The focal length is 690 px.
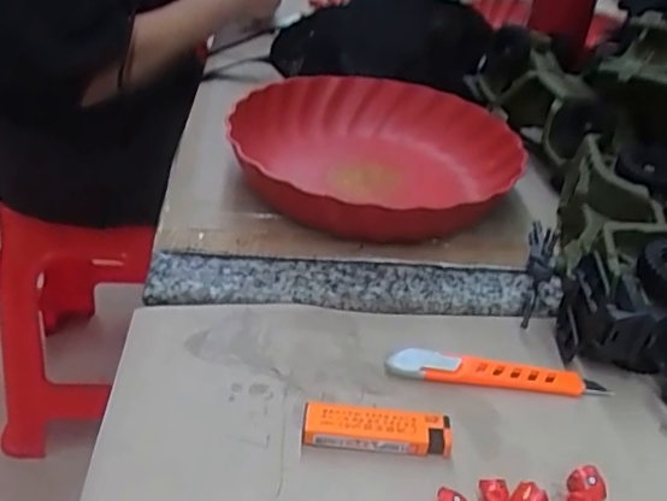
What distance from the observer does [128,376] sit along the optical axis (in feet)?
1.30

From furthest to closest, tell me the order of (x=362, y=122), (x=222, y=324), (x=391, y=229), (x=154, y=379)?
(x=362, y=122)
(x=391, y=229)
(x=222, y=324)
(x=154, y=379)

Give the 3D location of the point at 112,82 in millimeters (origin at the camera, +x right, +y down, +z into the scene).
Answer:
(-254, -193, 791)

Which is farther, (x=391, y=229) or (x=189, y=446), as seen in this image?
(x=391, y=229)

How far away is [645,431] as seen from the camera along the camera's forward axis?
0.41 meters

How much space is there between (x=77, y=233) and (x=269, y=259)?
619 mm

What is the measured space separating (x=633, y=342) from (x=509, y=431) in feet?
0.31

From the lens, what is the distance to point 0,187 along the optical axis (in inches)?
36.38

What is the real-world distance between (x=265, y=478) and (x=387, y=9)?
428 mm

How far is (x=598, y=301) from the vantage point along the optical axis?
41.4 centimetres

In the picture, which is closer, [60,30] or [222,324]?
[222,324]

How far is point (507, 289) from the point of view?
0.51 m

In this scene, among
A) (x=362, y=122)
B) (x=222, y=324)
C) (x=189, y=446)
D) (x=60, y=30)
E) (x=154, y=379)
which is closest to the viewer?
(x=189, y=446)

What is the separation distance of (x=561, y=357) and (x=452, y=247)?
4.67 inches

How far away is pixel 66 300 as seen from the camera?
4.795 ft

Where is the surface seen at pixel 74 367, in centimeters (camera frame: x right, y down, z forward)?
(-56.4, 25.5, 149.8)

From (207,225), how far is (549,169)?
331 millimetres

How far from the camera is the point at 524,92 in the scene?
64.8cm

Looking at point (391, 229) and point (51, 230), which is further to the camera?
point (51, 230)

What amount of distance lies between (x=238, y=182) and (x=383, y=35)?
227 millimetres

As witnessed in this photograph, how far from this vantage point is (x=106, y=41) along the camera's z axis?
0.77 meters

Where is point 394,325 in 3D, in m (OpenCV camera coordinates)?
(0.041, 0.051, 0.469)

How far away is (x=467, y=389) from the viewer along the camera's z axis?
1.384 feet
